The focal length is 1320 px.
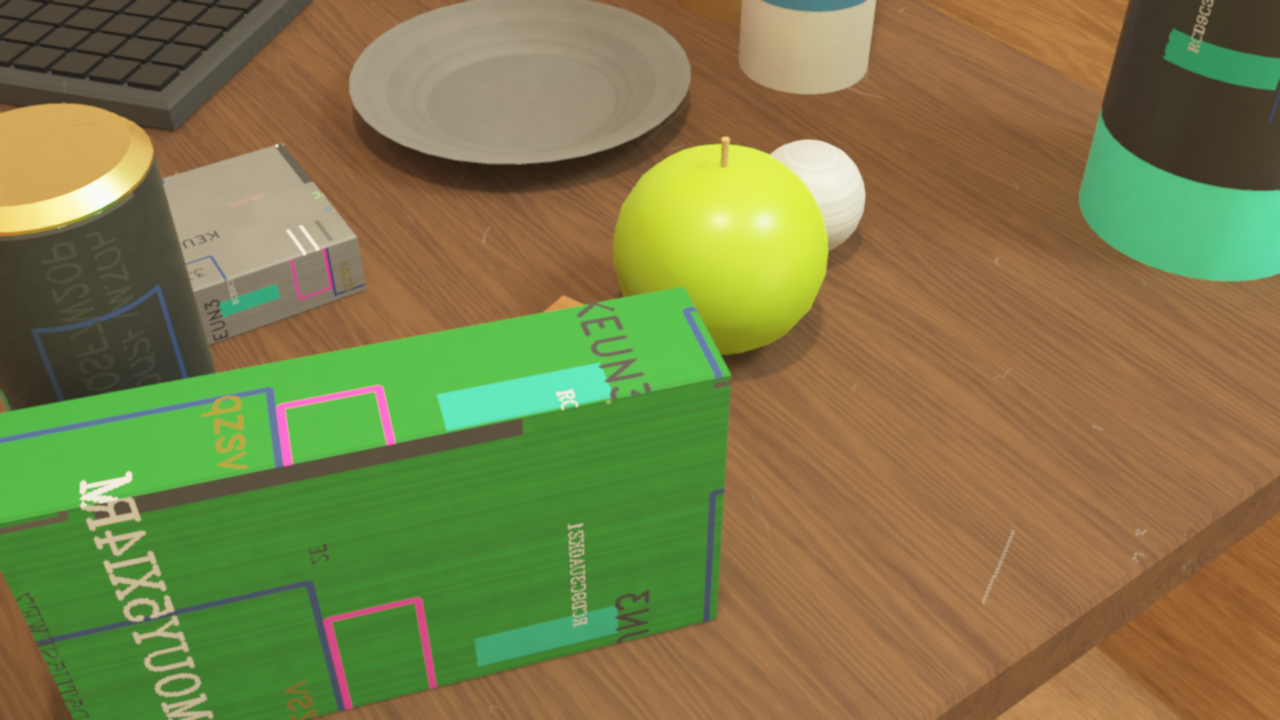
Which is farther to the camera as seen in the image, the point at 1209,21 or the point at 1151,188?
the point at 1151,188

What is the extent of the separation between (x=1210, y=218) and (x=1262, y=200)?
0.059ft

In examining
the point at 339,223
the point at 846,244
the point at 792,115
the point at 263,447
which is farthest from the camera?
the point at 792,115

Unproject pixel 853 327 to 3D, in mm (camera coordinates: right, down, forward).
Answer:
(76, -12, 471)

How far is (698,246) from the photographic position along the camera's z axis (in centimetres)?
41.5

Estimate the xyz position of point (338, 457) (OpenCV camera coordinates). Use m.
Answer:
(-0.067, 0.022, 0.293)

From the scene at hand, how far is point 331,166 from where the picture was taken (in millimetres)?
551

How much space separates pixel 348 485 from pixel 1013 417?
9.21 inches

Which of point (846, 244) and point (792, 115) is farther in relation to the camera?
point (792, 115)

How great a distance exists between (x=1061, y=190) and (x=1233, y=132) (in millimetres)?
90

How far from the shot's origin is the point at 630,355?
31.6 cm

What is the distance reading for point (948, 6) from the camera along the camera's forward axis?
3.580 ft

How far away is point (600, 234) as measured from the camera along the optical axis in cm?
51.4

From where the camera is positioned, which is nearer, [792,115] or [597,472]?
[597,472]

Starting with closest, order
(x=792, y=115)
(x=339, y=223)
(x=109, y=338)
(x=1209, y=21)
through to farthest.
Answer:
(x=109, y=338), (x=1209, y=21), (x=339, y=223), (x=792, y=115)

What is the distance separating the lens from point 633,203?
43.4 centimetres

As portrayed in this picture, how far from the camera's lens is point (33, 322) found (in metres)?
0.309

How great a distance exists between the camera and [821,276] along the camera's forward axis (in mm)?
439

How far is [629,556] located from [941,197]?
255 mm

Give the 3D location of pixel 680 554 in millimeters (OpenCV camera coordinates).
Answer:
(11, 51, 350)

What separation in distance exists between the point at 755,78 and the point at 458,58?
0.448ft

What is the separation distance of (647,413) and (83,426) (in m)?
0.128

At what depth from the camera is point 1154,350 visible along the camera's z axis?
0.462m
